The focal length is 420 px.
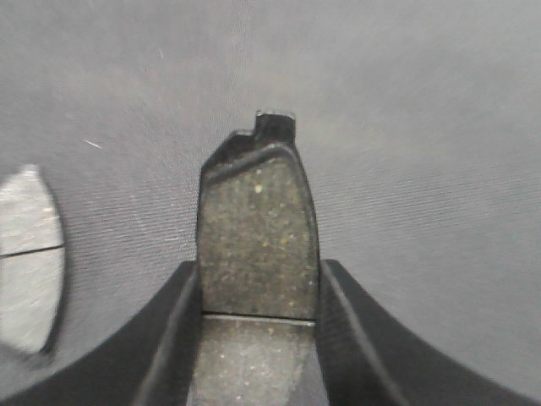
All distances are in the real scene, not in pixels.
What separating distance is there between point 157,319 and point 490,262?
293 mm

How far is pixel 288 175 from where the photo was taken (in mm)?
109

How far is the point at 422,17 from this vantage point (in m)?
0.37

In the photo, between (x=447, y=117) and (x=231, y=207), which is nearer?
(x=231, y=207)

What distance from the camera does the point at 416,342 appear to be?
0.258 feet

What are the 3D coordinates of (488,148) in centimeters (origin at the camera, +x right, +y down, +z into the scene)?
(18.4, -3.0, 33.9)

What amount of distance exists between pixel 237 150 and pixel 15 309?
0.19 meters

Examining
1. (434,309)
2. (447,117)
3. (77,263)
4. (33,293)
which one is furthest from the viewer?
(447,117)

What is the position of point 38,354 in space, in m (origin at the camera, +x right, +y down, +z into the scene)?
(-0.123, 0.094, 0.234)

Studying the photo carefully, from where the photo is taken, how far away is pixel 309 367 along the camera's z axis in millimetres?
255

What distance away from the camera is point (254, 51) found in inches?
12.85

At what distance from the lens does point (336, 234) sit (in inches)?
11.44

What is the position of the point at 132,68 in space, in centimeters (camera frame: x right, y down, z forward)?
(-9.2, -8.4, 30.1)

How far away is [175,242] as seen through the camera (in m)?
0.27

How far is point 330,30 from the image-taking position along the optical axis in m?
0.35

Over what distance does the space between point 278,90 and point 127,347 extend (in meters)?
0.27

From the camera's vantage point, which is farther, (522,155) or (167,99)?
(522,155)

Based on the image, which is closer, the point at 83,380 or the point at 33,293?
the point at 83,380

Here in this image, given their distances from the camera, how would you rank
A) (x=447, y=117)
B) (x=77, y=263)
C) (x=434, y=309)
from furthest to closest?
(x=447, y=117) > (x=434, y=309) > (x=77, y=263)

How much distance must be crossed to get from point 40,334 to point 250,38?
24.8 centimetres

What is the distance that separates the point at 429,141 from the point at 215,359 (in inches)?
10.68

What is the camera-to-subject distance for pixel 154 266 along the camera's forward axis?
0.854ft

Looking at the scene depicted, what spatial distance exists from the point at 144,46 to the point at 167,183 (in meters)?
0.11
